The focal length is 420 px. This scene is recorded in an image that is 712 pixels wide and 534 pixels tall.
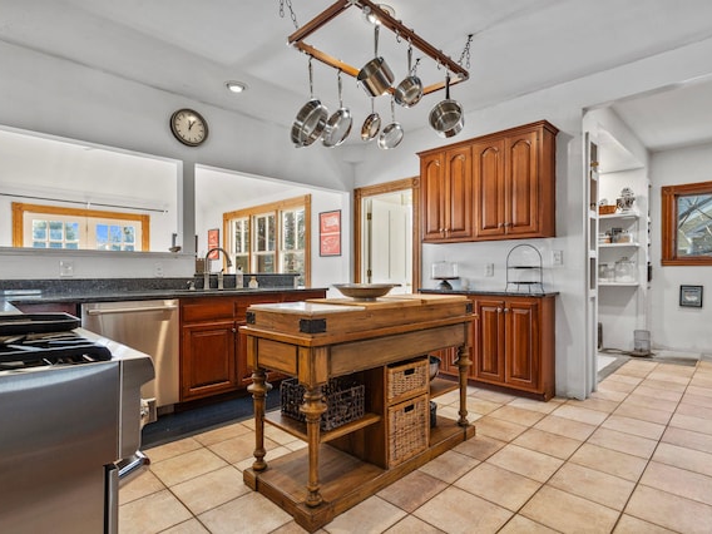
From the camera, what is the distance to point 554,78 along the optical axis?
3418 millimetres

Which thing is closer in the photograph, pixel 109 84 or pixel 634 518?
pixel 634 518

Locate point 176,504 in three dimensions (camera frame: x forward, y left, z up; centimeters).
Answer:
(197, 83, -110)

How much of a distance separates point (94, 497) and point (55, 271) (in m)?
3.05

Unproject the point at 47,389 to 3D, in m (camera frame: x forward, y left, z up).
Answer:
(0.69, 0.50, -0.20)

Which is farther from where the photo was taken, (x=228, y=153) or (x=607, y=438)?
(x=228, y=153)

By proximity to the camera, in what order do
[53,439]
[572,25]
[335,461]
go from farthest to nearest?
[572,25] → [335,461] → [53,439]

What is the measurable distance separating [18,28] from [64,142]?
765 mm

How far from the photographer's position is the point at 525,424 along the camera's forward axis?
291 cm

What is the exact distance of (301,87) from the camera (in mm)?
3581

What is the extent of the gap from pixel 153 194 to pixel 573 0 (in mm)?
5675

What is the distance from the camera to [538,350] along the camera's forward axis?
337cm

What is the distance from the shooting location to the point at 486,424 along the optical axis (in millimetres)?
2923

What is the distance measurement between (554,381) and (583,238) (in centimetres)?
123

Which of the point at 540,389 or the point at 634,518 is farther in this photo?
the point at 540,389

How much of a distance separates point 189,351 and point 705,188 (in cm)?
619

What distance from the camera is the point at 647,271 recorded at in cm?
539

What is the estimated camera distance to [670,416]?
9.99 ft

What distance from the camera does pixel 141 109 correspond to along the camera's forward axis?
3.51m

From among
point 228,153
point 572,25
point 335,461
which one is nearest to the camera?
point 335,461

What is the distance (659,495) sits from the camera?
78.2 inches

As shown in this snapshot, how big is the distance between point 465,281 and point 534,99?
177cm

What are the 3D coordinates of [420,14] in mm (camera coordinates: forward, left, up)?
(2540, -391, 1526)
